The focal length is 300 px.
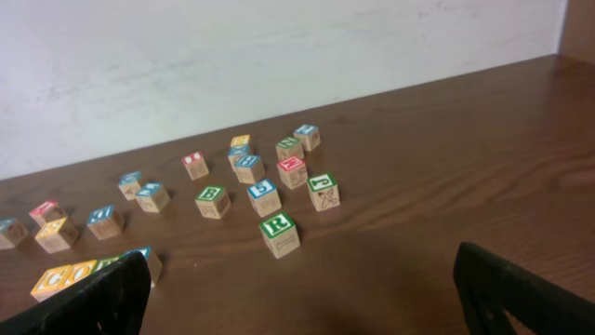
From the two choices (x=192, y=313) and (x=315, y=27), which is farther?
(x=315, y=27)

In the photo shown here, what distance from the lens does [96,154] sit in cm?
63.2

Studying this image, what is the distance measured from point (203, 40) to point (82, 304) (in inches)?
21.50

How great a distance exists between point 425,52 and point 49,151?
78.8 centimetres

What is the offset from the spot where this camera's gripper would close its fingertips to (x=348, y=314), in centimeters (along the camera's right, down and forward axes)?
(4.5, 8.9, 15.5)

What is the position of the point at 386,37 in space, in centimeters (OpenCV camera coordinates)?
(17.2, -24.1, 56.3)

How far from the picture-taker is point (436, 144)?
0.42m

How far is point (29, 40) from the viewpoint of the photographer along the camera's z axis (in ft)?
1.68

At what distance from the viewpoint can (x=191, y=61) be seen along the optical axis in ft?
1.81

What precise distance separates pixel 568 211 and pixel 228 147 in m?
0.47

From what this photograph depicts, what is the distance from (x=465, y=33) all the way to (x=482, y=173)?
35.5 cm

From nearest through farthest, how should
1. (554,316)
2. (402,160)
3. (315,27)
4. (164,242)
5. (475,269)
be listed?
1. (554,316)
2. (475,269)
3. (164,242)
4. (402,160)
5. (315,27)

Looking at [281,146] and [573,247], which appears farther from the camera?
[281,146]

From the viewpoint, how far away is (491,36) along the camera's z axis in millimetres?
581

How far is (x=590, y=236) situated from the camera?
0.861 feet

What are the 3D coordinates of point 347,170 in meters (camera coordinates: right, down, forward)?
(0.073, 0.006, 0.417)

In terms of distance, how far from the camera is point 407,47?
57.7 cm

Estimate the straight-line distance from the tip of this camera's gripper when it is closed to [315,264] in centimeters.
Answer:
21.4

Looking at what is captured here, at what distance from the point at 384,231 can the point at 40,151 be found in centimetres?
69.9

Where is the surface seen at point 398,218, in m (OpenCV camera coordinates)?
(0.112, 0.056, 0.326)

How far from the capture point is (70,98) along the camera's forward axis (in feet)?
1.86

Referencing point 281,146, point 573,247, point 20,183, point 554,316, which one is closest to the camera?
point 554,316

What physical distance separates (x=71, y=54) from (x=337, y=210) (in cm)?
53.9

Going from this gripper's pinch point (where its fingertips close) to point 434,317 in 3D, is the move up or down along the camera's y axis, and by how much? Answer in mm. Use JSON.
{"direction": "down", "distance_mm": 83}

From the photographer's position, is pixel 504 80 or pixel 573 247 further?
pixel 504 80

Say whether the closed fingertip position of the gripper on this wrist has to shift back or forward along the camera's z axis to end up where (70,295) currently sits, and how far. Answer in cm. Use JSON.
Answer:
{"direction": "back", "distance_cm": 2.8}

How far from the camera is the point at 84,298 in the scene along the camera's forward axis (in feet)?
0.23
